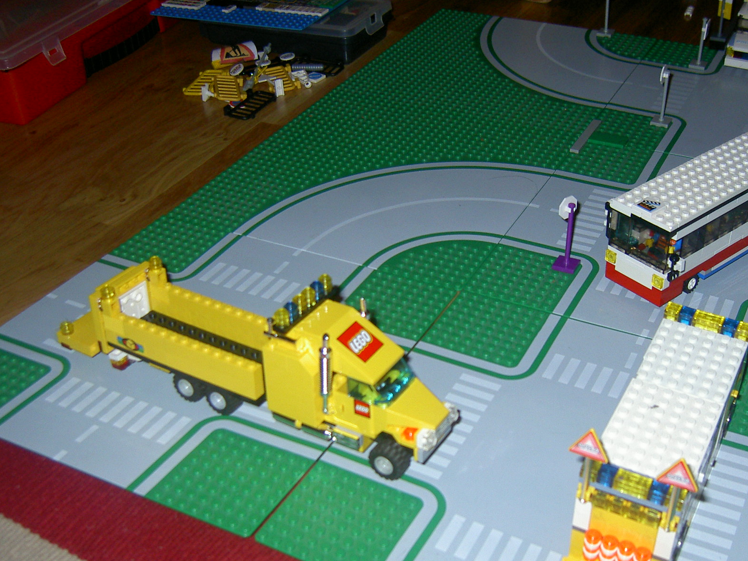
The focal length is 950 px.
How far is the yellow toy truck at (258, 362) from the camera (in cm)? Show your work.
Edge pixels: (102, 283), (456, 421)
Physical size: about 22.2 cm
Size in pixels = sqrt((456 - 102)^2 + (421 - 283)^2) = 380 px
Distance = focal length * physical size / size in pixels = 950 * 22.2 / 380 = 55.5 cm
